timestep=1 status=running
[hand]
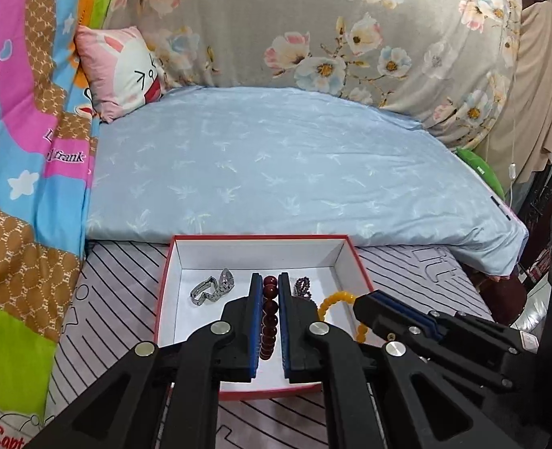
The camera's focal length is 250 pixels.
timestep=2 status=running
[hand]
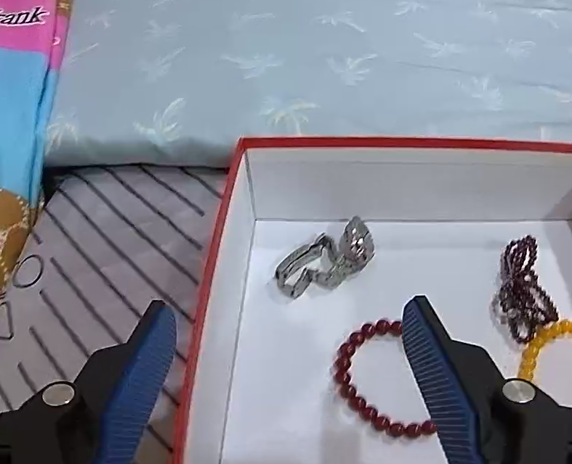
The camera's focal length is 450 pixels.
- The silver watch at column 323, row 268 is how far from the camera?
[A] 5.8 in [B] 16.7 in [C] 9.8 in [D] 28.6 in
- C
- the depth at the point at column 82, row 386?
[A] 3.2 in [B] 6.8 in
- A
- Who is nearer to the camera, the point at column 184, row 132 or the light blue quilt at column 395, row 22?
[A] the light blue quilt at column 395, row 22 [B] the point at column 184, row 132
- B
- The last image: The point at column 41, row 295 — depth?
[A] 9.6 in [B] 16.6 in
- A
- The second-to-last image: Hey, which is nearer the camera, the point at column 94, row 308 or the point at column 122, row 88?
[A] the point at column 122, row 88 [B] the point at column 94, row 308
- B
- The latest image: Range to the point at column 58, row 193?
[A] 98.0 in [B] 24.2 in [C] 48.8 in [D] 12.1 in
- D
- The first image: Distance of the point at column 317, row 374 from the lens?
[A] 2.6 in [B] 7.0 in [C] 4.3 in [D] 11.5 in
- A
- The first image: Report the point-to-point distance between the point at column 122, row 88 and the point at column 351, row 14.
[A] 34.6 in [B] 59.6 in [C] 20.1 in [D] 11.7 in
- A
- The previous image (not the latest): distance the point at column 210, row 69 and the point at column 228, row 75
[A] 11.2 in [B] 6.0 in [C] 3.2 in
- C
